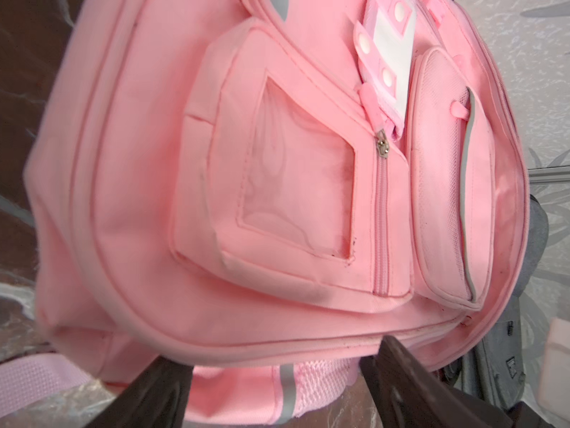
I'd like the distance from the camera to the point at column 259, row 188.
10.3 centimetres

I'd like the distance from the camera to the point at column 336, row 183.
13.1 centimetres

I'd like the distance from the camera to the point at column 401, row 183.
16.4 centimetres

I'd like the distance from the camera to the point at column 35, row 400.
12.9 centimetres

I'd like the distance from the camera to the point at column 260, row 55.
10.1 centimetres

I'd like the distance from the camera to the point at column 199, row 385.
10.9 centimetres

